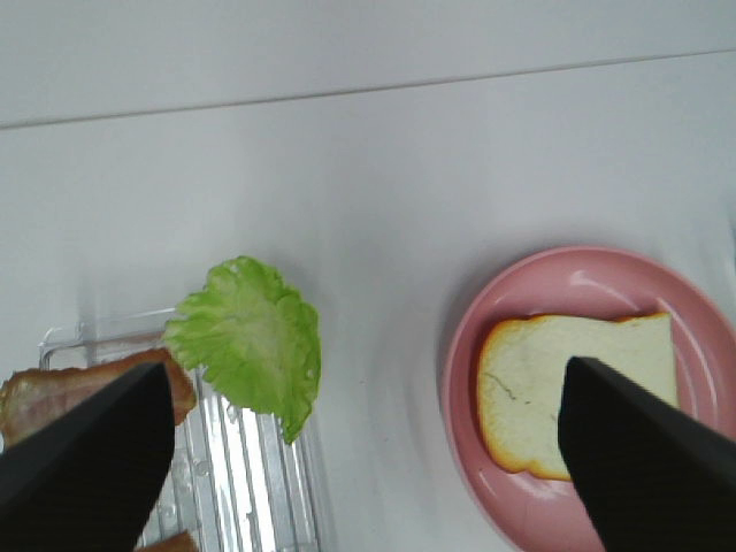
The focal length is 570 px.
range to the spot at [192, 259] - 0.377 m
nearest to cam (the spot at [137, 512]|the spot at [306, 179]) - the spot at [137, 512]
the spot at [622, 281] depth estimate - 0.389 m
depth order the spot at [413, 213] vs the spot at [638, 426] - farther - the spot at [413, 213]
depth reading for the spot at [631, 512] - 0.089 m
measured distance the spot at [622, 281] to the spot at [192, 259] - 0.290 m
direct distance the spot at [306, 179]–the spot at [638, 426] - 0.326 m
